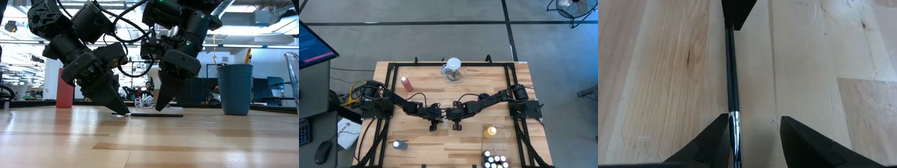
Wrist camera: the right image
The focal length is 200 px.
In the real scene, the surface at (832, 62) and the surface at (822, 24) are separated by 24 millimeters, point to point.
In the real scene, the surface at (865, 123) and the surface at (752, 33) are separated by 72 millimeters, point to point.
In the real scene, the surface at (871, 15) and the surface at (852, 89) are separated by 54 millimeters, point to point.
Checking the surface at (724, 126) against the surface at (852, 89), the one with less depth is the surface at (724, 126).
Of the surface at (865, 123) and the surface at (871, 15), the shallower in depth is the surface at (865, 123).
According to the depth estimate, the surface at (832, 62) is 110 millimeters from the camera.
